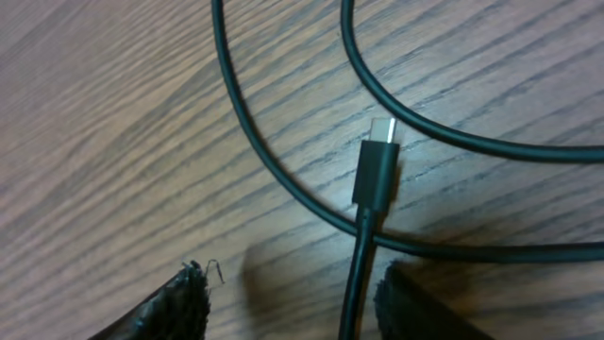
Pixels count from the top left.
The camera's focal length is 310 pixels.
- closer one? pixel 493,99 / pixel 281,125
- pixel 493,99
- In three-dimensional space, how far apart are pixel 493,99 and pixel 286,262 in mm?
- around 95 millimetres
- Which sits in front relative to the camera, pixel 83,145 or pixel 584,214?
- pixel 584,214
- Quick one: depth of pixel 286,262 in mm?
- around 120 millimetres
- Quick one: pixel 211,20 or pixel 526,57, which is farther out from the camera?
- pixel 211,20
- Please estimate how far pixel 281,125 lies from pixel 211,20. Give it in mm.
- around 70 millimetres
